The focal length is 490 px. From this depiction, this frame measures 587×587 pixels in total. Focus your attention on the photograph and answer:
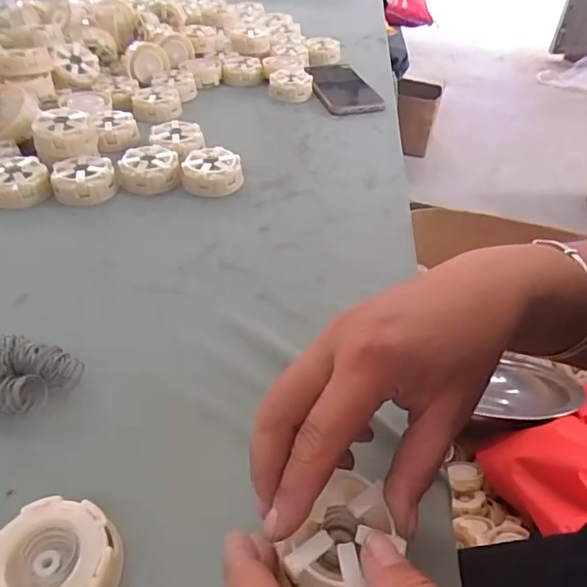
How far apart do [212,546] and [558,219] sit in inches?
71.13

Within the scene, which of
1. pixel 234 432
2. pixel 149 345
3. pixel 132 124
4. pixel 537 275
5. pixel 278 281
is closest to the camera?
pixel 537 275

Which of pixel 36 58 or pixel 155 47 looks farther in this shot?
pixel 155 47

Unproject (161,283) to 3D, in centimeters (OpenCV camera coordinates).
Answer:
(-10.8, -0.9, 40.3)

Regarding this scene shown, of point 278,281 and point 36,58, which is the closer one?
point 278,281

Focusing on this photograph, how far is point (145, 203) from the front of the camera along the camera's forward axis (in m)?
0.484

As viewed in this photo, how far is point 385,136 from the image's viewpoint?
61.8 centimetres

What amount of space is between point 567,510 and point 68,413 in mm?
602

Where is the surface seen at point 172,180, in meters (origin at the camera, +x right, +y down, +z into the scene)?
(-0.124, -0.115, 0.505)

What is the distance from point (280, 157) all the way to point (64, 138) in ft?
0.736

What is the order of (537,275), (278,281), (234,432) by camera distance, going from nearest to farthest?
(537,275) → (234,432) → (278,281)

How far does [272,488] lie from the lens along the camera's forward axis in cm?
22.8

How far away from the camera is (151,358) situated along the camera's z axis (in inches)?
13.58

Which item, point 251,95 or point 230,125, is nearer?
point 230,125

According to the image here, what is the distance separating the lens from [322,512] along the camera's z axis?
232 millimetres

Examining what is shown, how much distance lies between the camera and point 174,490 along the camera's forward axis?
0.283m

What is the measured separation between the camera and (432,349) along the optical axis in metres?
0.216

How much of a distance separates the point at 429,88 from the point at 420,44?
100.5 centimetres

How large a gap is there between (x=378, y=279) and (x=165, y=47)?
1.584 feet

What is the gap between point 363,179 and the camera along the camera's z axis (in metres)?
0.527

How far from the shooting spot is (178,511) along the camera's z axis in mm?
275

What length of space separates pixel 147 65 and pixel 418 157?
1425mm

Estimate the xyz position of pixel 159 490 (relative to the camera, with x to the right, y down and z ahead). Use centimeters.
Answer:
(-7.7, 11.3, 28.2)
